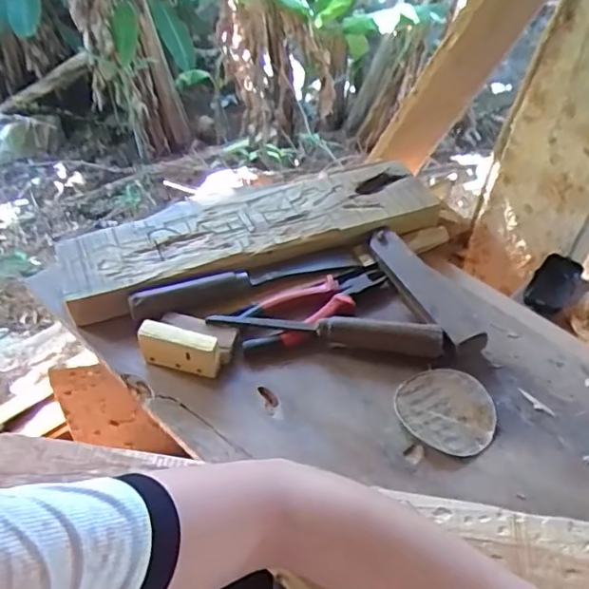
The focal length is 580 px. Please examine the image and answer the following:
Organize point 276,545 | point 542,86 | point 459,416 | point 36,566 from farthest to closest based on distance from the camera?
point 542,86
point 459,416
point 276,545
point 36,566

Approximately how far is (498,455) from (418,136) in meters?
0.719

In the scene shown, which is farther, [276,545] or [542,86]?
[542,86]

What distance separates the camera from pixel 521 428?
0.552 m

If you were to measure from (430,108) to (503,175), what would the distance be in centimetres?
22.7

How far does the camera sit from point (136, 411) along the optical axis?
3.586ft

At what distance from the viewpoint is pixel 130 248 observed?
679 mm

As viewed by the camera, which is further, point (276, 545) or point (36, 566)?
point (276, 545)

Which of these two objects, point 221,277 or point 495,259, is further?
point 495,259

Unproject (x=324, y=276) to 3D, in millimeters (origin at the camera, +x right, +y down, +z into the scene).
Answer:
(35, -20, 679)

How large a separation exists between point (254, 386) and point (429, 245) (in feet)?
1.049

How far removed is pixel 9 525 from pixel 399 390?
0.377m

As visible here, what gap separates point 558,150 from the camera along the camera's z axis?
0.783 m

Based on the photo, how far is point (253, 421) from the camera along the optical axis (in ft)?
1.816

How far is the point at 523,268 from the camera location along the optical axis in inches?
36.00

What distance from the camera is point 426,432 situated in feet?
1.783

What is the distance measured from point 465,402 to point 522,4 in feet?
2.079

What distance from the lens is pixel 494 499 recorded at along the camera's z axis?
50.2 centimetres

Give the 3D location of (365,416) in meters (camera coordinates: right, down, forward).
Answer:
(0.067, 0.116, 0.556)

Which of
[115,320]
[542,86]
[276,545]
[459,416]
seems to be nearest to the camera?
[276,545]

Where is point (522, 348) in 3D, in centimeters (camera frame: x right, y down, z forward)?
(24.2, 5.7, 62.1)

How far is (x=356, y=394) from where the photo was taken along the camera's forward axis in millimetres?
575

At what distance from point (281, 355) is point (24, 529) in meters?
0.338
